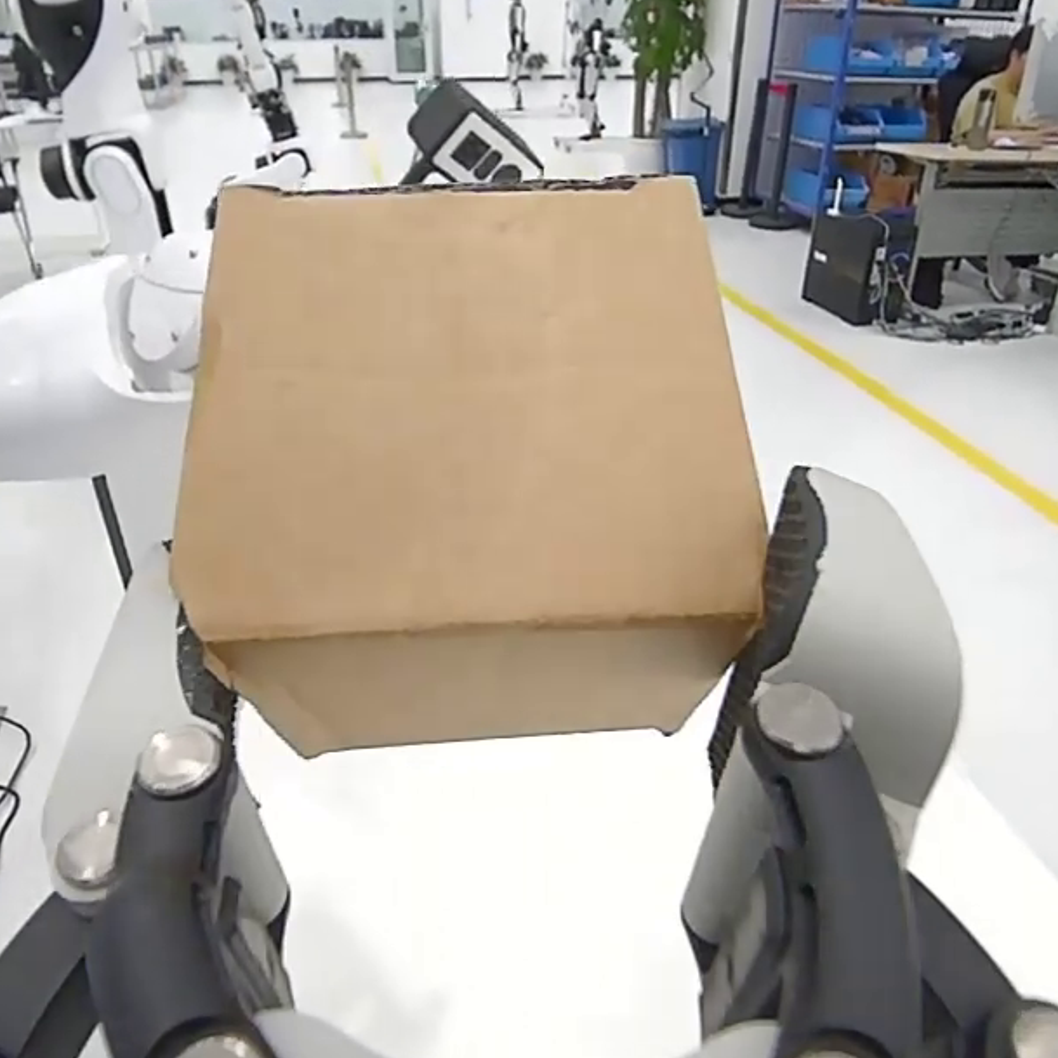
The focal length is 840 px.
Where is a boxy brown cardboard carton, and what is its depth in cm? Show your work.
Position in the image: (475, 497)
Opposite edges: (182, 474), (753, 460)
Size in pixels = sqrt((753 - 182)^2 + (474 - 460)^2) = 571 px
True size ≈ 8.0 cm
Depth = focal length * true size / size in pixels = 840 * 8.0 / 571 = 11.8 cm
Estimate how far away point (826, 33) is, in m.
4.52
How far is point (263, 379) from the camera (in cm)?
12.0
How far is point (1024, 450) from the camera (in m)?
2.75
